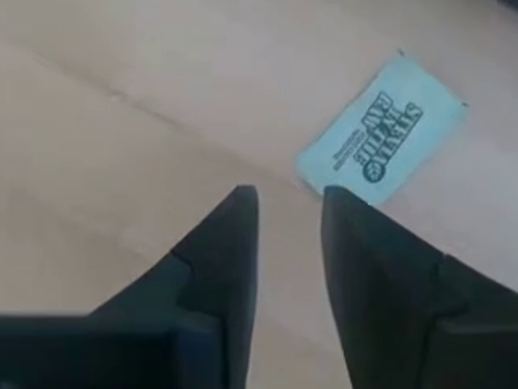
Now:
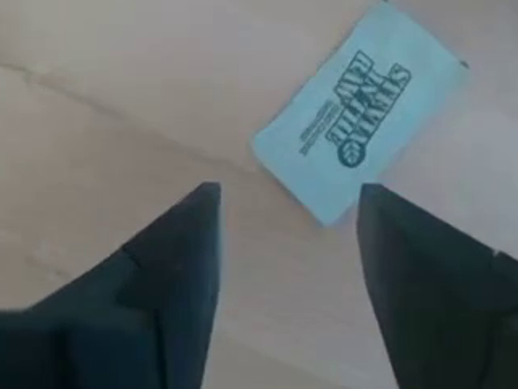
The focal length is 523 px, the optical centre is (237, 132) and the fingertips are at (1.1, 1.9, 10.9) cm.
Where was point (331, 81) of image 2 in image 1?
[359, 114]
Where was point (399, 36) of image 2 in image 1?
[413, 81]
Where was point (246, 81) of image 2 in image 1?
[292, 111]
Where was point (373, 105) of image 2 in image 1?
[392, 134]
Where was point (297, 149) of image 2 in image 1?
[331, 166]
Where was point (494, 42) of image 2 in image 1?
[490, 90]
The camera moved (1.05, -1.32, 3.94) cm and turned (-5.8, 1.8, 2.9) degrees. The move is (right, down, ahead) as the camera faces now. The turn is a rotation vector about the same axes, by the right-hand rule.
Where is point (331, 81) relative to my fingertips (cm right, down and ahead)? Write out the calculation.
Match in image 1: (359, 114)
Lens distortion: small
With the camera's turn undone = (359, 114) rotated by (5.8, -1.8, -2.9) degrees = (340, 55)
Parallax in y = 55 - 81 = -26 px
Pixels from centre = 55 - 132 = -77 px
Depth = (focal length * move down - pixels from centre * move ahead) / parallax = (523 * (-1.32) - (-77) * 3.94) / (-26) = (-690.36 - (-303.38)) / (-26) = -386.98 / (-26) = 14.9 cm
Right of the camera = (x - centre x) * depth / focal length = (331 - 237) * 14.9 / 523 = 2.7 cm
Down from the camera = (y - centre y) * depth / focal length = (81 - 132) * 14.9 / 523 = -1.5 cm
Offset = (right, down, depth) - fingertips = (2.7, -1.5, 14.9) - (1.1, 1.9, 10.9) = (1.6, -3.4, 4.0) cm
Between the fingers? no
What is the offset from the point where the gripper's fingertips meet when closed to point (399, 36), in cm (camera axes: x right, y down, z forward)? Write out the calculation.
Match in image 1: (413, 81)
Lens distortion: small
With the camera's turn undone = (413, 81) rotated by (5.8, -1.8, -2.9) degrees = (393, 19)
Parallax in y = 19 - 36 = -17 px
Pixels from centre = 19 - 132 = -113 px
Depth = (focal length * move down - pixels from centre * move ahead) / parallax = (523 * (-1.32) - (-113) * 3.94) / (-17) = (-690.36 - (-445.22)) / (-17) = -245.14 / (-17) = 14.4 cm
Right of the camera = (x - centre x) * depth / focal length = (399 - 237) * 14.4 / 523 = 4.5 cm
Down from the camera = (y - centre y) * depth / focal length = (36 - 132) * 14.4 / 523 = -2.6 cm
Offset = (right, down, depth) - fingertips = (4.5, -2.6, 14.4) - (1.1, 1.9, 10.9) = (3.4, -4.5, 3.5) cm
Between the fingers? no
